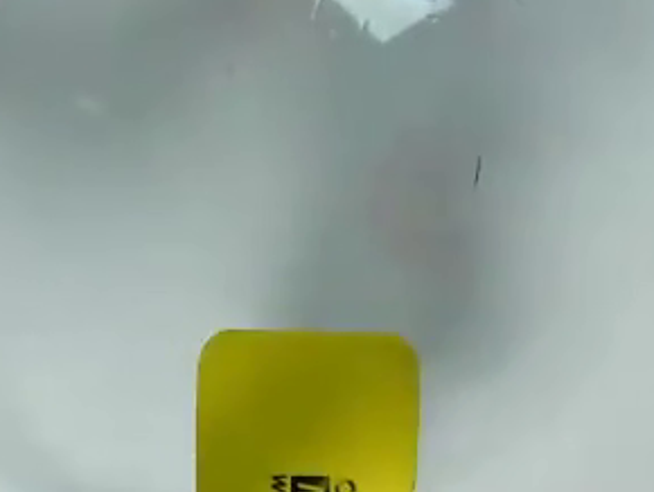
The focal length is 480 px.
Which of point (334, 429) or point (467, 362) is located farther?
point (467, 362)

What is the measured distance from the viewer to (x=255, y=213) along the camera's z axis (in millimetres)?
208

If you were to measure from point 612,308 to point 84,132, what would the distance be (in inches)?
10.94

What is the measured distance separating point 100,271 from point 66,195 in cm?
4.6

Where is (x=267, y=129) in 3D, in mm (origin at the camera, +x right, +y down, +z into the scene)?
(-27, -55, 218)

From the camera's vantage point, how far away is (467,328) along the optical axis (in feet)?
0.653

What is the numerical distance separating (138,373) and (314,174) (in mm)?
118

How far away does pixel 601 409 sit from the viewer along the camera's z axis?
19.2 centimetres

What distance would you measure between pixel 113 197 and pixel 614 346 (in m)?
0.252

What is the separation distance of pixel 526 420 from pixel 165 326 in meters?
0.167

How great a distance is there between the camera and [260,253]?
0.204 m

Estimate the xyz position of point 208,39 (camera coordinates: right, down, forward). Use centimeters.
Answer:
(-6.0, -11.1, 23.0)

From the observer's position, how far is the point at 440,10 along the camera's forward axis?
0.782 feet

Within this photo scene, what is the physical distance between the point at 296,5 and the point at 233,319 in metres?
0.169

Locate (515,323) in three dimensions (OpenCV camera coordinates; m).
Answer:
(0.085, 0.033, 0.200)

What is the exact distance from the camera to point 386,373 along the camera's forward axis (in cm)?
9.9

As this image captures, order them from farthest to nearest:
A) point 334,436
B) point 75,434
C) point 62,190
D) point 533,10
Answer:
point 533,10, point 62,190, point 75,434, point 334,436

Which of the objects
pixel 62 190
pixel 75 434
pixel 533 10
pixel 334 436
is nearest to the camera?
pixel 334 436

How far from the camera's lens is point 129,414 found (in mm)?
186

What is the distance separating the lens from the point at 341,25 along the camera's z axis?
0.233 meters

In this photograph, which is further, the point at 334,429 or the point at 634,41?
the point at 634,41

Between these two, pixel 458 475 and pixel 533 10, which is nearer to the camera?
pixel 458 475

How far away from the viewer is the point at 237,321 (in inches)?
7.76
